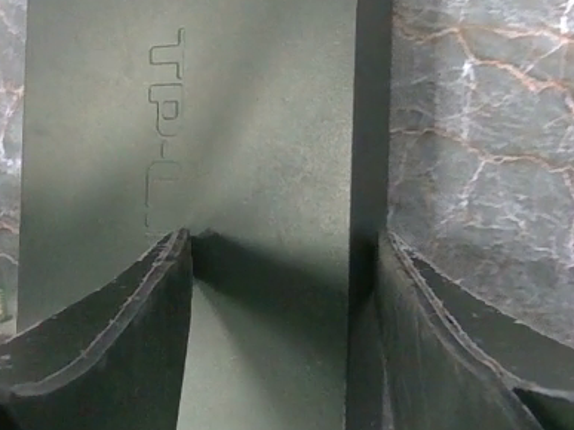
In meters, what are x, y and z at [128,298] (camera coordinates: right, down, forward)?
(-0.025, 0.013, 0.101)

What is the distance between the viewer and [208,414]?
154 millimetres

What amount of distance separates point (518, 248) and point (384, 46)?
56 millimetres

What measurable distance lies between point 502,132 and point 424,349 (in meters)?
0.073

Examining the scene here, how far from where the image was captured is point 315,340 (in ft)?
0.461

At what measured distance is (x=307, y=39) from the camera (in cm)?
14.0

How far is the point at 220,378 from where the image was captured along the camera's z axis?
15.2 centimetres

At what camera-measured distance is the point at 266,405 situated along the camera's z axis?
5.77 inches

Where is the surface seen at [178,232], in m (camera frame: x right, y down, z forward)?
(-0.024, 0.004, 0.140)

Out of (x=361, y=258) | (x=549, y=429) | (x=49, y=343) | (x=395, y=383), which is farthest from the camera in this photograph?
(x=361, y=258)

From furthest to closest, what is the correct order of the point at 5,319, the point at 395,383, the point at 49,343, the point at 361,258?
1. the point at 5,319
2. the point at 361,258
3. the point at 395,383
4. the point at 49,343

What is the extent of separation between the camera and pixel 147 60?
0.159 meters

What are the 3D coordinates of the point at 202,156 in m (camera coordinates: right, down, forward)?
(-0.020, -0.014, 0.153)

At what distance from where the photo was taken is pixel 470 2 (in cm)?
14.7

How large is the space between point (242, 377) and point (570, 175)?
0.086m

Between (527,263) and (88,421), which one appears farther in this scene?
(527,263)

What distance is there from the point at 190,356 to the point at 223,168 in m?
0.046

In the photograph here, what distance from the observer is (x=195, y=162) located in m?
0.154

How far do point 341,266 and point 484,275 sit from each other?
1.41 inches

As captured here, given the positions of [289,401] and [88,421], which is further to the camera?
[289,401]

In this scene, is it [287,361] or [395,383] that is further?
[287,361]

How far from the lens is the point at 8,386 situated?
0.065 metres

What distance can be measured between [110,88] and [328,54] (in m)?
0.061
